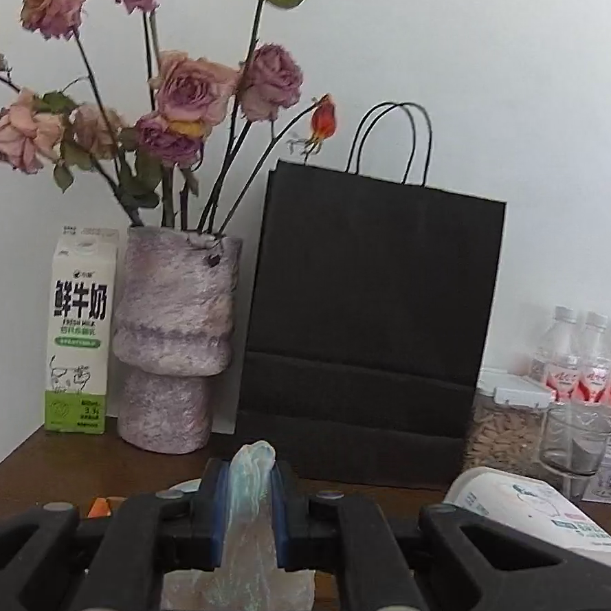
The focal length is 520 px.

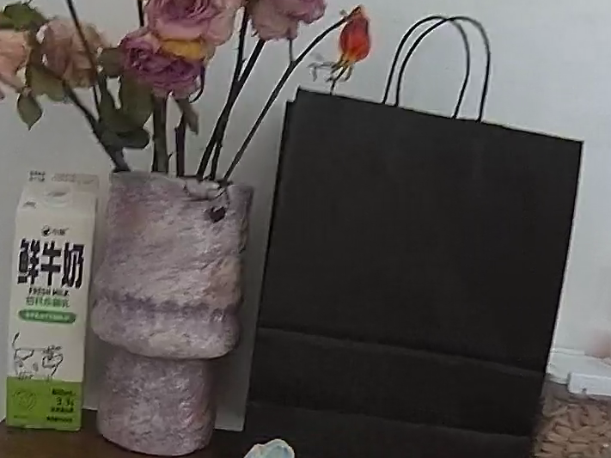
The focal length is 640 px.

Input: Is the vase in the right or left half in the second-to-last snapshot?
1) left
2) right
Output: 1
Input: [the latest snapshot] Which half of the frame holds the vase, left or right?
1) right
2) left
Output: 2
